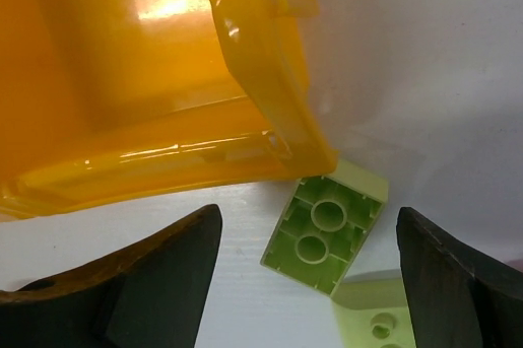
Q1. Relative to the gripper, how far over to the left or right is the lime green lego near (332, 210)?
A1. 0.9 cm to the right

